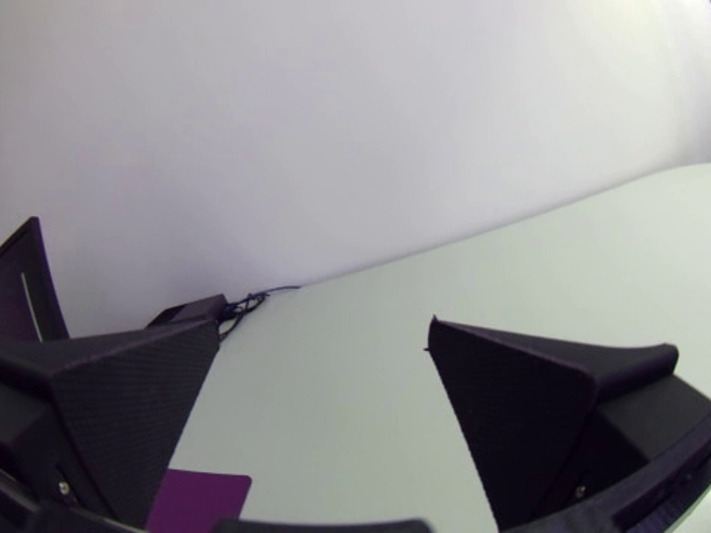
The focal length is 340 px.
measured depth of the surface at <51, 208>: 82.6cm
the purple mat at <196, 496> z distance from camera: 30.9cm
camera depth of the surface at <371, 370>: 46.8cm
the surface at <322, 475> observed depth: 31.8cm
